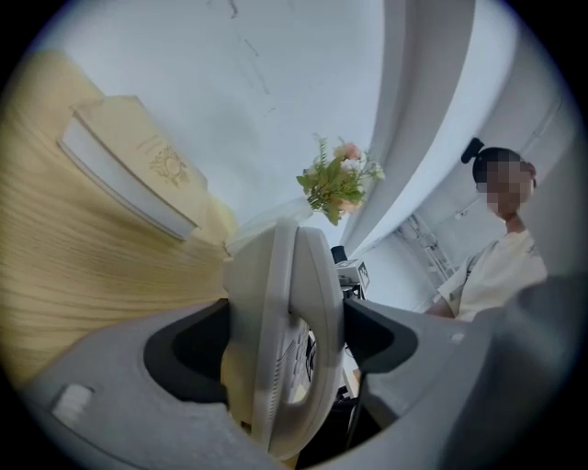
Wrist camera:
| est. distance the telephone at (275, 302) to the surface at (346, 194) | 24 centimetres. |
| the surface at (335, 133) camera range | 36 centimetres. |
| the telephone at (275, 302) depth from viewpoint | 7 centimetres. |
| range to the surface at (276, 307) | 7 centimetres. |
| the surface at (370, 296) z-depth | 280 centimetres. |
